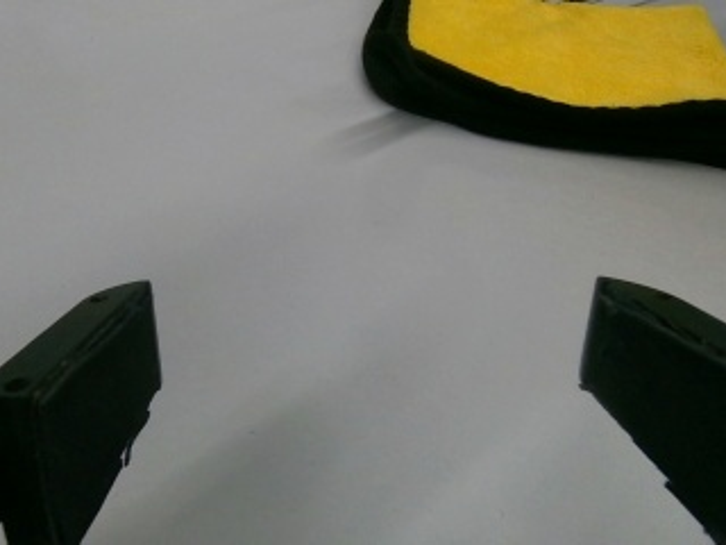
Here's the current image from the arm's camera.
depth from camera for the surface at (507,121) 0.251 meters
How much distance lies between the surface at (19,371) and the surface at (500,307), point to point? 0.157 meters
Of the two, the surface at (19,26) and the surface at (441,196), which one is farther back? the surface at (19,26)
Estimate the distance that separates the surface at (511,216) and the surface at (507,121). 0.060 meters
